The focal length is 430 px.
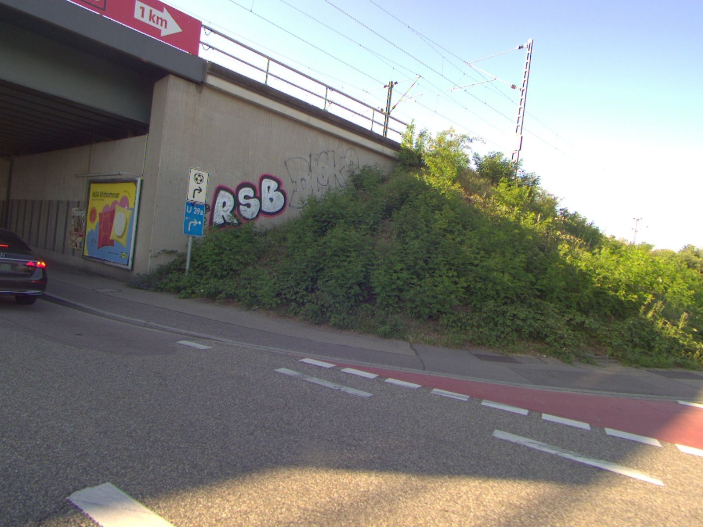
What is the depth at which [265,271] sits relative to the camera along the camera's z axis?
1117 centimetres

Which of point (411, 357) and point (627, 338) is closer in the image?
point (411, 357)

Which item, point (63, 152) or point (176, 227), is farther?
point (63, 152)

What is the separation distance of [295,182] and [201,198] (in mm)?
4395

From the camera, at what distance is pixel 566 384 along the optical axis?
7.41m

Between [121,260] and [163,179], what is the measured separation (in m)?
2.99

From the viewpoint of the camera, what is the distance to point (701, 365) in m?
10.5

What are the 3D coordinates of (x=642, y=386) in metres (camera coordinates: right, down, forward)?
(5.29, 2.15, 7.84)

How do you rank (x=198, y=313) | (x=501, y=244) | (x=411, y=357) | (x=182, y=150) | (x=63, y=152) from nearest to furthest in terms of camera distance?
1. (x=411, y=357)
2. (x=198, y=313)
3. (x=501, y=244)
4. (x=182, y=150)
5. (x=63, y=152)

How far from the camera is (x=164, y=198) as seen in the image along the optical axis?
42.0 feet

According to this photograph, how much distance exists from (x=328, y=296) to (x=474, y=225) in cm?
529

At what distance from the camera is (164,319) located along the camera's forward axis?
871 cm

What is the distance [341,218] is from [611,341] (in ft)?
25.5

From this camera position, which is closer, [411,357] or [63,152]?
[411,357]

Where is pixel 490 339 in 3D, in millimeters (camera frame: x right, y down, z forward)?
(3022, 1596, 9402)

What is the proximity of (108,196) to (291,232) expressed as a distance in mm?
6250

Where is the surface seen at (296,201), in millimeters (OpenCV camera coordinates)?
(-2058, -2215, 16158)

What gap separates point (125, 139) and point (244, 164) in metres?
3.89

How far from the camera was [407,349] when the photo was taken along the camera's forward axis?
28.5 feet

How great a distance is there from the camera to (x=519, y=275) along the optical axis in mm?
11338

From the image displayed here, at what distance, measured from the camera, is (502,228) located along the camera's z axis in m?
14.3

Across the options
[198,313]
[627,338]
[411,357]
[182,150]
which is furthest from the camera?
[182,150]

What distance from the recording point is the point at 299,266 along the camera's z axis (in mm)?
11745
